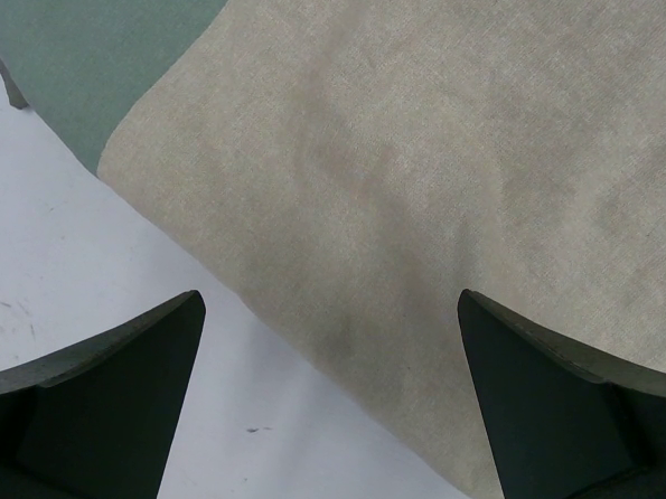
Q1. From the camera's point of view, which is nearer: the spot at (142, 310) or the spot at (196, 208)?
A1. The spot at (196, 208) is nearer the lens.

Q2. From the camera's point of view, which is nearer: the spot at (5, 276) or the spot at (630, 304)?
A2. The spot at (630, 304) is nearer the lens.

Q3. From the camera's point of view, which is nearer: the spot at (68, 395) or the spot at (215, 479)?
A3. The spot at (68, 395) is nearer the lens.

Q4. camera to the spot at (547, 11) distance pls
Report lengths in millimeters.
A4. The depth is 165 mm.

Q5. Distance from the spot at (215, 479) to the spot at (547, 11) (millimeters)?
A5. Around 296 mm.

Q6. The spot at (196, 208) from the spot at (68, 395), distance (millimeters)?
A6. Approximately 131 mm.

